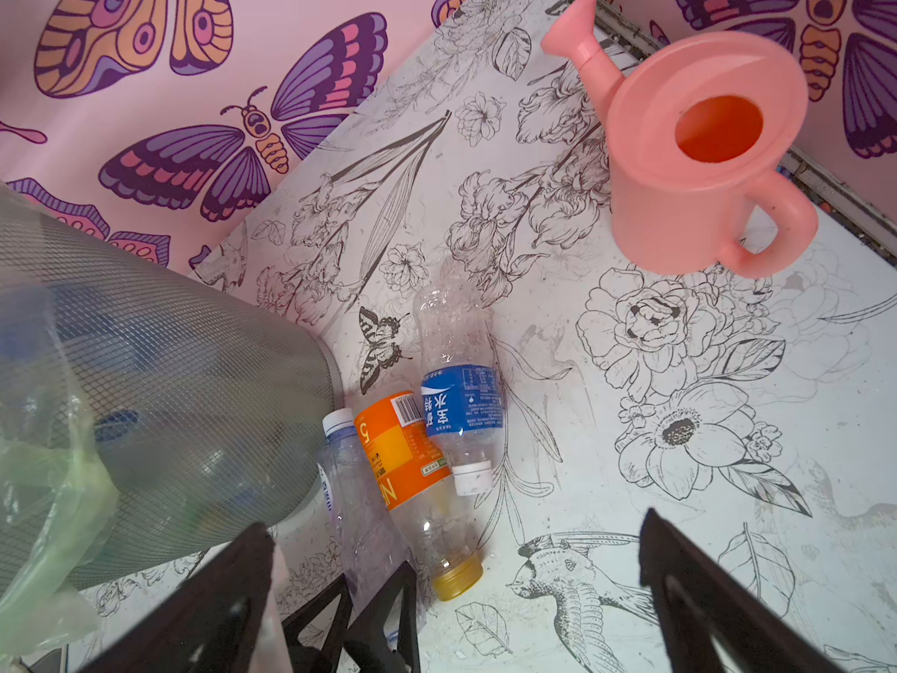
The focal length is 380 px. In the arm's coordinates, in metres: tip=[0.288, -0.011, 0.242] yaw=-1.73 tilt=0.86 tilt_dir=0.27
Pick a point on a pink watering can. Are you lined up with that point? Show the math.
Pink watering can: pixel (696, 151)
Where the gripper would land if lowered straight down: (587, 484)
Error right in the picture ≈ 0.090 m
Error up in the picture ≈ 0.179 m
Picture right, in the arm's axes = (cos(yaw), sin(yaw)) = (cos(-1.73), sin(-1.73)) = (-0.159, -0.987)
Picture up, in the arm's axes = (-sin(yaw), cos(yaw)) = (0.987, -0.159)
Move = error right * picture right + error up * picture up = 0.090 * (-0.159, -0.987) + 0.179 * (0.987, -0.159) = (0.162, -0.117) m
New position = tip + move = (0.288, -0.011) + (0.162, -0.117) = (0.450, -0.128) m
Length of the move = sqrt(0.162^2 + (-0.117)^2) = 0.200 m
Lined up (within 0.02 m)? 0.200 >= 0.02, so no
